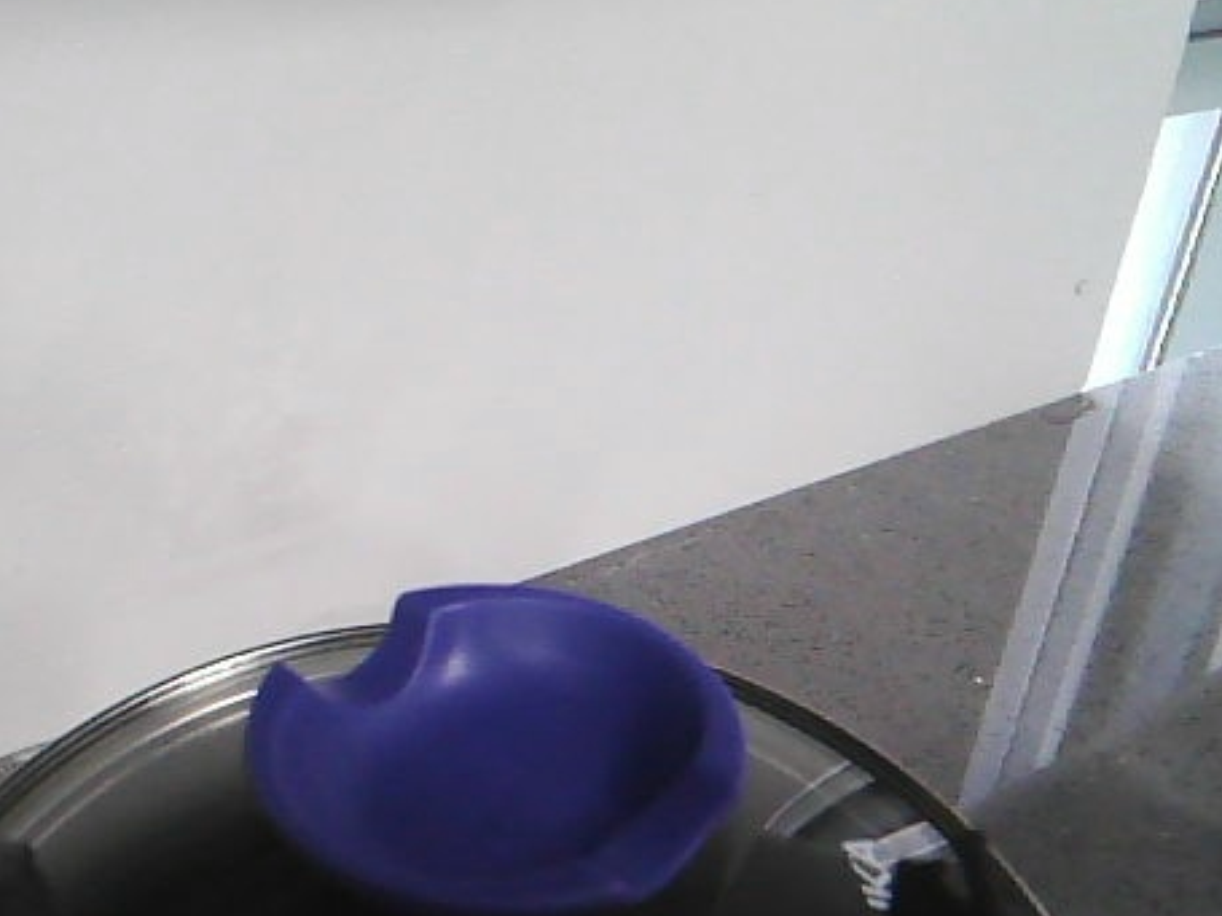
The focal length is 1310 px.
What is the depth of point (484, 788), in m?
0.171
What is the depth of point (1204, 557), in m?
0.581
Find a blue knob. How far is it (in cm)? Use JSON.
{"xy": [498, 761], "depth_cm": 17.4}
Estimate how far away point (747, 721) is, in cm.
24.5
